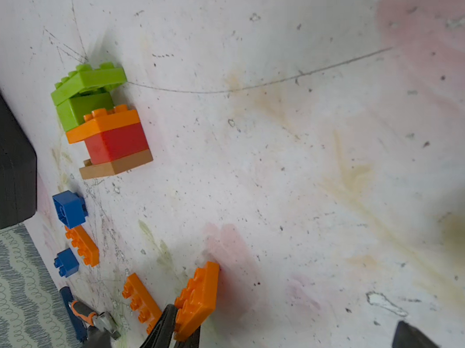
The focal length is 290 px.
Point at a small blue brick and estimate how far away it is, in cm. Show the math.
Location: (71, 208)
Opposite edges: (64, 191), (78, 225)
Size in the image = √((78 - 64)² + (225 - 191)²) = 37 px
Physical size ≈ 4.2 cm
Depth = focal length × physical size / size in the image = 290 × 4.2 / 37 = 32.9 cm
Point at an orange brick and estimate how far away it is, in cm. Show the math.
Location: (196, 299)
Opposite edges: (175, 334), (219, 269)
Size in the image = √((219 - 175)² + (334 - 269)²) = 78 px
Physical size ≈ 5.9 cm
Depth = focal length × physical size / size in the image = 290 × 5.9 / 78 = 21.9 cm
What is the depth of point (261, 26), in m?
0.134
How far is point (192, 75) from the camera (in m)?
0.172
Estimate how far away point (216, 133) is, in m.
0.175
